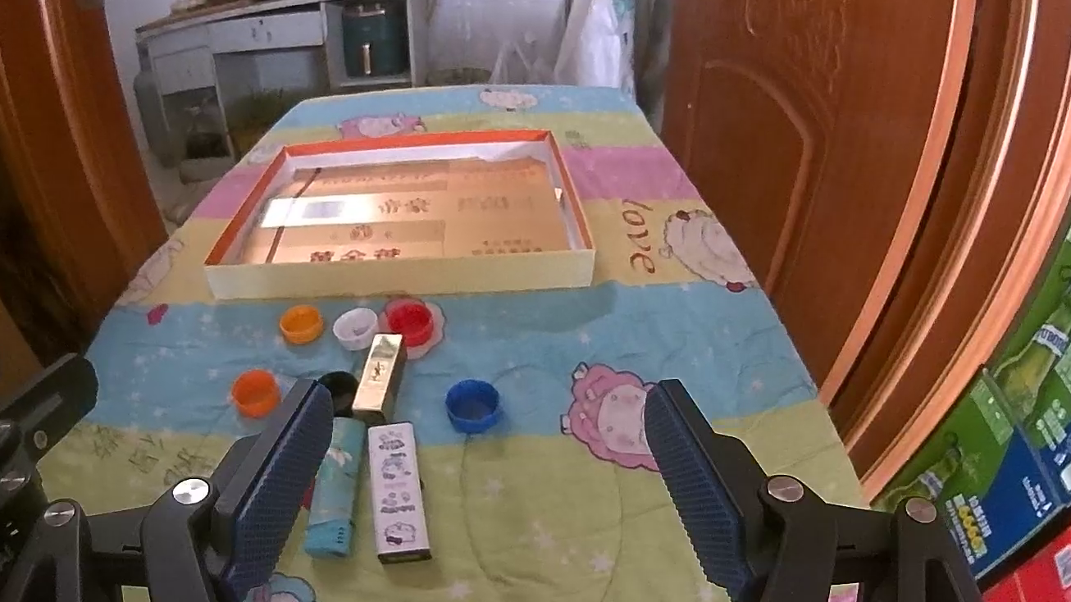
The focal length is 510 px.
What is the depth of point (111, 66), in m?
0.34
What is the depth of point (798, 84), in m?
0.63
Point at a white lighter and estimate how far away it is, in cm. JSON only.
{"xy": [399, 490], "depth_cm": 22.7}
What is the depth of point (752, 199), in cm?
81.3
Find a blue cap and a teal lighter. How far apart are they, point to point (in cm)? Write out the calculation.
Blue cap: pixel (472, 403), depth: about 28.1 cm
Teal lighter: pixel (333, 497), depth: about 22.4 cm
Gap in the image plane: about 7.7 cm
Depth gap = 28.1 - 22.4 = 5.7 cm
Straight-line distance = sqrt(gap in the image plane^2 + depth gap^2) = sqrt(7.7^2 + 5.7^2) = 9.6 cm
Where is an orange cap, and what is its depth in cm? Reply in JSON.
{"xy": [302, 324], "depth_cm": 33.7}
